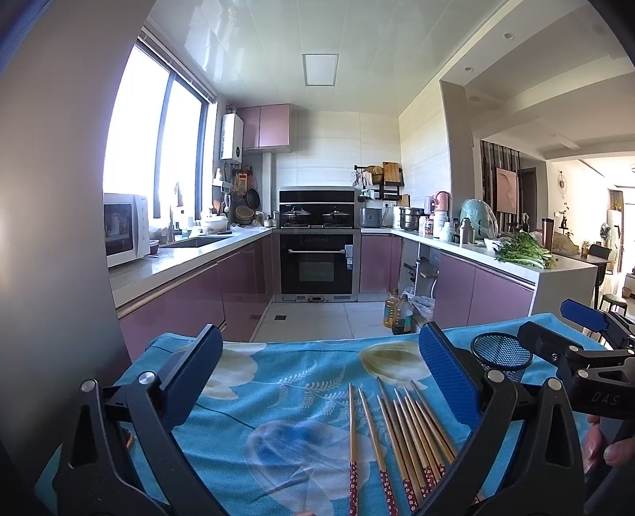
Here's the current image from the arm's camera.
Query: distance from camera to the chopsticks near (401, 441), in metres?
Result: 0.207 metres
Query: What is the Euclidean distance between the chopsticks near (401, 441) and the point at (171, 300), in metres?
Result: 0.751 metres
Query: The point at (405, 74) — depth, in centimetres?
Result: 171.7 centimetres
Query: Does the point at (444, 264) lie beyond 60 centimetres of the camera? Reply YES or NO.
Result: YES
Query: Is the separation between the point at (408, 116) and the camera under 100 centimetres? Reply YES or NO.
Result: NO
